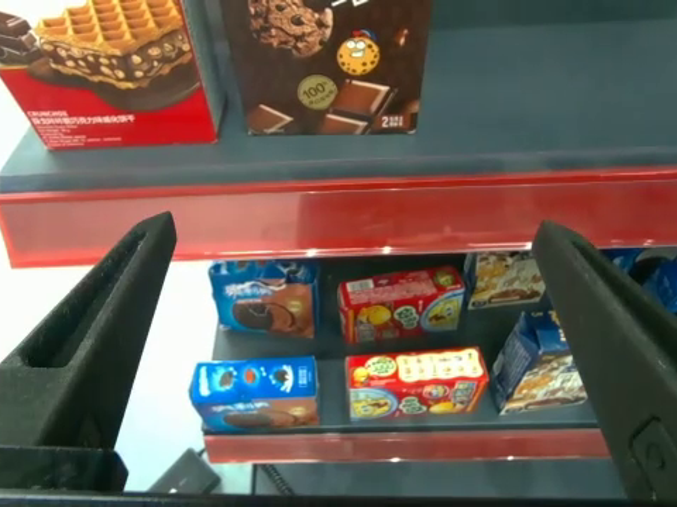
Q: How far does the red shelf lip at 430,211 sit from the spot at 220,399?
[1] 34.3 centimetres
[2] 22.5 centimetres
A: [1] 34.3 centimetres
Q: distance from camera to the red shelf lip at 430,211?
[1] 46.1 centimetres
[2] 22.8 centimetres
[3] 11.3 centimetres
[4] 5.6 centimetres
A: [2] 22.8 centimetres
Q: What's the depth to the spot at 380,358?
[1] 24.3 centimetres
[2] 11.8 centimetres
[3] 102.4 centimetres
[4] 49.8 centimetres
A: [4] 49.8 centimetres
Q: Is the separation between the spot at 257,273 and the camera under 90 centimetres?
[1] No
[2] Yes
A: [2] Yes
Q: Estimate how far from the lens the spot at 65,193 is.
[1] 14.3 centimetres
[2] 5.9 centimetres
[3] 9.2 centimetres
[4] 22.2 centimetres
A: [4] 22.2 centimetres
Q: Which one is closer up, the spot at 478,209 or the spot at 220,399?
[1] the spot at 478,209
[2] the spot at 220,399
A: [1] the spot at 478,209
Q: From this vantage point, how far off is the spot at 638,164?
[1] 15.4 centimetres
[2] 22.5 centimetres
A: [2] 22.5 centimetres
